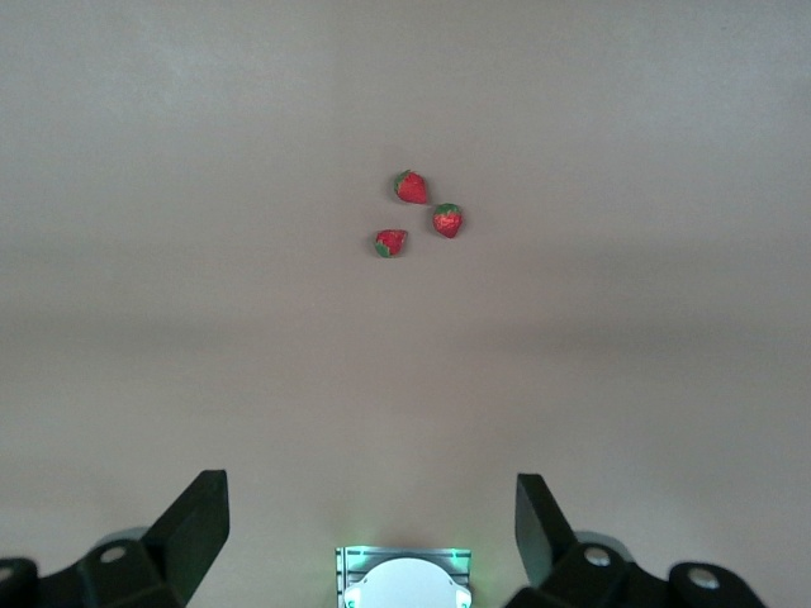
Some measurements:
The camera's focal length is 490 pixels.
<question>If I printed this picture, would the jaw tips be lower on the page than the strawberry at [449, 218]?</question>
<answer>Yes.</answer>
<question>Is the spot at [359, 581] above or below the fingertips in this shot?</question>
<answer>Below.</answer>
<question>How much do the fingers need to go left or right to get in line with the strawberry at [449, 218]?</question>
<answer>Right by 5.7 centimetres.</answer>
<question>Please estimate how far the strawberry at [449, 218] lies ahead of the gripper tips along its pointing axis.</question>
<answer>37.4 centimetres.</answer>
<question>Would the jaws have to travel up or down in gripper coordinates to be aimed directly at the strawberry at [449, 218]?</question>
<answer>Up.</answer>
